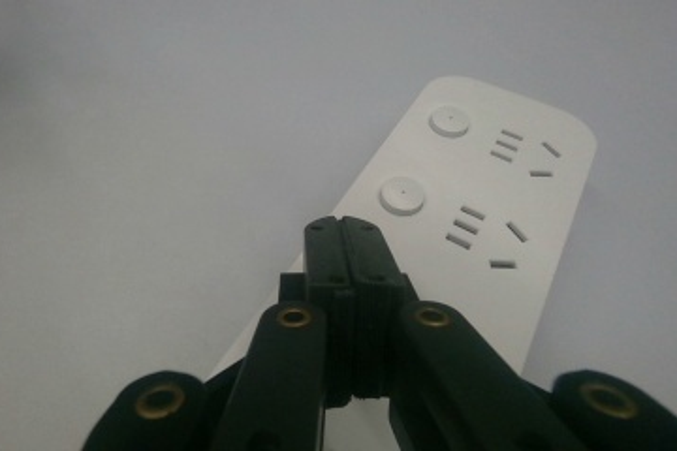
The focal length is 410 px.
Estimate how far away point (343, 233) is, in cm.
9.5
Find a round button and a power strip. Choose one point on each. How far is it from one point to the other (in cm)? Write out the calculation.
Round button: pixel (401, 194), depth ≈ 13.6 cm
Power strip: pixel (469, 185), depth ≈ 14.0 cm
Difference across the image ≈ 2.5 cm
Depth difference = 14.0 − 13.6 = 0.4 cm
Distance = √(difference across the image² + depth difference²) = √(2.5² + 0.4²) = 2.5 cm
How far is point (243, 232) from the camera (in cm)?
16.9
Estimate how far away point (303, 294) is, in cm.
8.4
